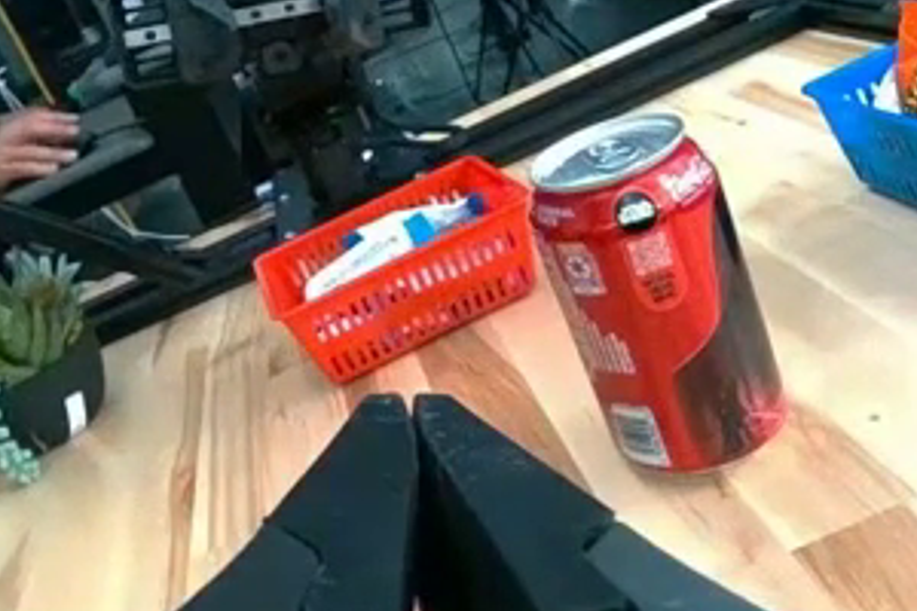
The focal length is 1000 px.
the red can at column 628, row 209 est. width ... 6.1 cm
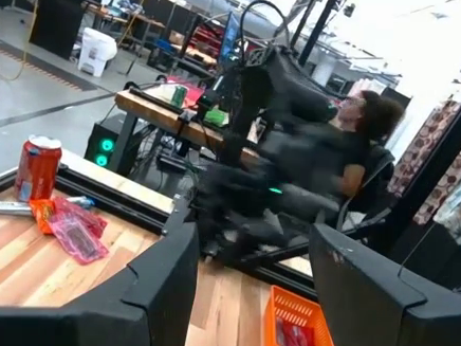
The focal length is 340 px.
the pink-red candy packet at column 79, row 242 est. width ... 5.7 cm
